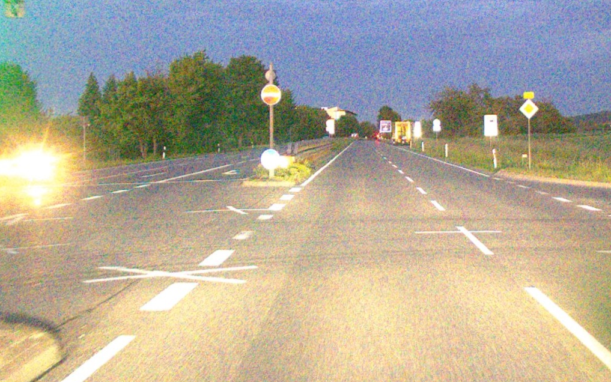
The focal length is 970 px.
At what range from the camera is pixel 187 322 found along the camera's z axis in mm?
8153

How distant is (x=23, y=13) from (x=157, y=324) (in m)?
25.6

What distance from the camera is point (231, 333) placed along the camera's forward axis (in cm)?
780

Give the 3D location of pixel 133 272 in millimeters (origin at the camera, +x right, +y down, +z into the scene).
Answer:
(-1904, 864, 11060)

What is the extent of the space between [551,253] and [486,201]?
10.6 meters

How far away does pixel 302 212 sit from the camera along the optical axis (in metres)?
19.6

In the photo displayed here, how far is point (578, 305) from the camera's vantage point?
9.01 meters

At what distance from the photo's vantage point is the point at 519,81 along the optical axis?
4079cm

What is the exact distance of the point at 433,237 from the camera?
49.4 feet

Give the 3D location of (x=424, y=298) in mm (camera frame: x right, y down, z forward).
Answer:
(1140, 980, 9299)

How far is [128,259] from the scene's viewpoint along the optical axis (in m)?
12.3

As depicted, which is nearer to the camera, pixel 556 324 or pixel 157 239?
pixel 556 324

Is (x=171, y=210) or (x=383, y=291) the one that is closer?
(x=383, y=291)

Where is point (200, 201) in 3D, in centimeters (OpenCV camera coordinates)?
(-247, 22, 2319)

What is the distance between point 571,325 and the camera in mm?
7997

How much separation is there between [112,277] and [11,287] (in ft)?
3.56

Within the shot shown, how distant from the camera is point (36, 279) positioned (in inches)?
427

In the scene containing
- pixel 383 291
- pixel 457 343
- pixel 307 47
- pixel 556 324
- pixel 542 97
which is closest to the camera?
pixel 457 343

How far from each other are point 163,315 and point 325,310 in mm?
1424

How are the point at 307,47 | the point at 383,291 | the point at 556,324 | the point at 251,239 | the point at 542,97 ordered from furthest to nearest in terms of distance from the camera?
the point at 542,97 > the point at 307,47 > the point at 251,239 > the point at 383,291 > the point at 556,324

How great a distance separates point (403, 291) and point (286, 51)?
21.4 metres

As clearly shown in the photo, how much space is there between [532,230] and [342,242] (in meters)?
3.91

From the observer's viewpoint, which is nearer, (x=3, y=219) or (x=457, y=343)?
(x=457, y=343)
